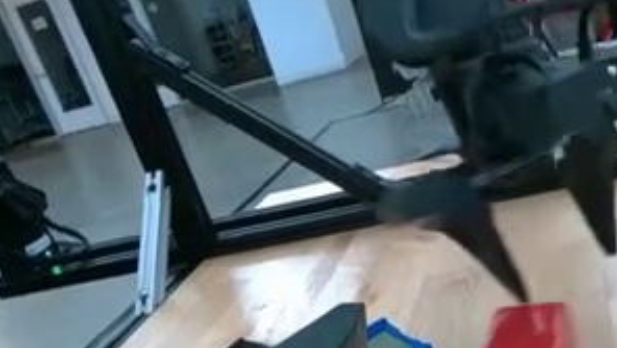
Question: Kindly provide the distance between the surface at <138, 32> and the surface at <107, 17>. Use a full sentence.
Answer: The surface at <138, 32> and the surface at <107, 17> sit about 3.0 cm from each other.

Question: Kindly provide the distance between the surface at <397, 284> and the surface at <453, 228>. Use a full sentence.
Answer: The surface at <397, 284> and the surface at <453, 228> sit about 16.8 cm from each other.

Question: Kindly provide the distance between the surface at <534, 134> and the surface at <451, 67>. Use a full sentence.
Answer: The surface at <534, 134> and the surface at <451, 67> sit about 5.9 cm from each other.

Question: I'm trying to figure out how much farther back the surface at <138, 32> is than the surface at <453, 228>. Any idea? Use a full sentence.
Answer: The depth of the surface at <138, 32> minus the depth of the surface at <453, 228> comes out to 32.4 cm.

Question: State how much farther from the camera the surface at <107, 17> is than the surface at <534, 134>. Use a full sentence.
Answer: The range offset of the surface at <107, 17> beyond the surface at <534, 134> is 33.6 cm.

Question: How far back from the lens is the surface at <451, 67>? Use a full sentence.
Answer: Looking through the camera, the surface at <451, 67> is about 36.6 cm away.

